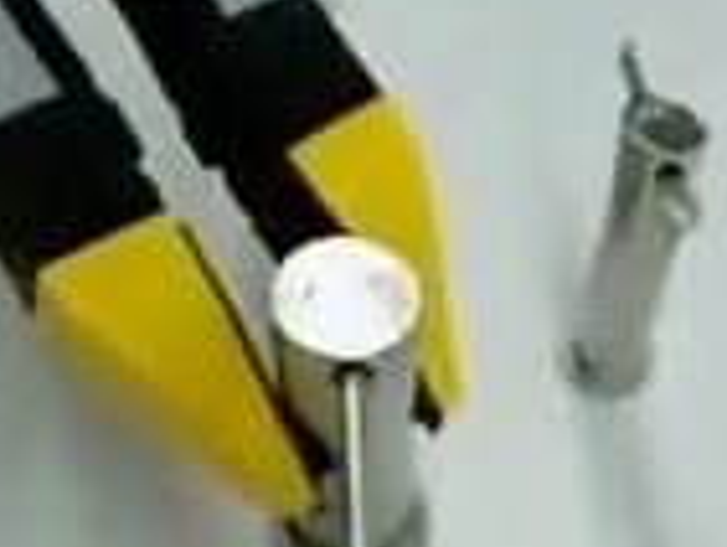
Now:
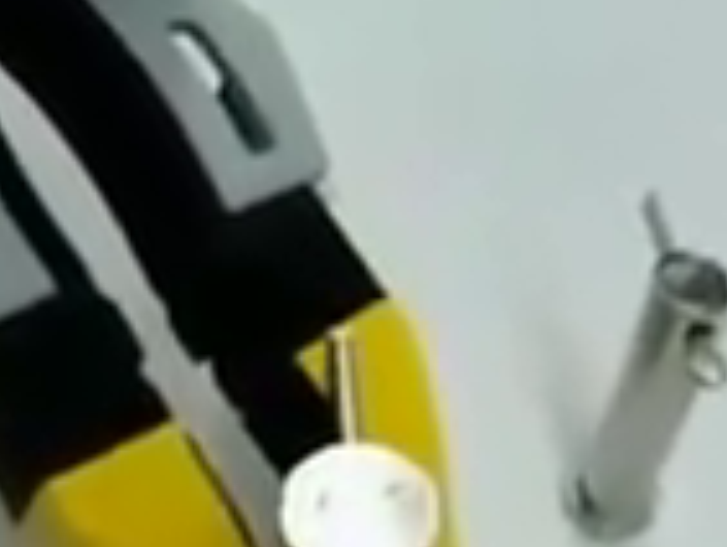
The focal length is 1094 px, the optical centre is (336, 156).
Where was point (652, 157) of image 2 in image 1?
[655, 30]
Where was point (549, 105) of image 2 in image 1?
out of view
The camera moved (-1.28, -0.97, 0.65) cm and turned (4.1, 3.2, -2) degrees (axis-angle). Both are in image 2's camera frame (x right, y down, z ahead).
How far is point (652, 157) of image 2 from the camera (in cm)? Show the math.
Match in image 1: (655, 30)
Lens distortion: too large to triangulate
Estimated depth ≈ 27.3 cm
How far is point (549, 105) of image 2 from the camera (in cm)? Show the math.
Match in image 1: out of view, so can't triangulate
Estimated depth ≈ 28.8 cm
